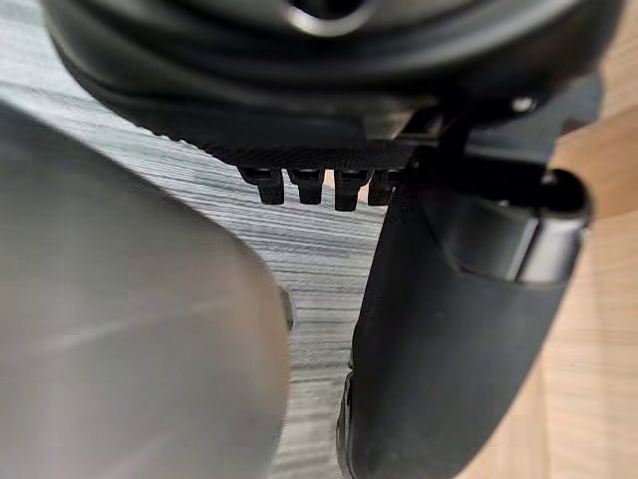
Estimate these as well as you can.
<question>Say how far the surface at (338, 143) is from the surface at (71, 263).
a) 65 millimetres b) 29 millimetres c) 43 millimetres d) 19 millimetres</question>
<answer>a</answer>
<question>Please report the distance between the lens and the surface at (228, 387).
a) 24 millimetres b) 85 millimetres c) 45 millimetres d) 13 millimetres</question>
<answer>b</answer>
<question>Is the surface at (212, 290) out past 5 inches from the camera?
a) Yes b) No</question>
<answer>b</answer>
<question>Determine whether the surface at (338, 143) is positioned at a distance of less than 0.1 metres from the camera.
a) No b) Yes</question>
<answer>b</answer>
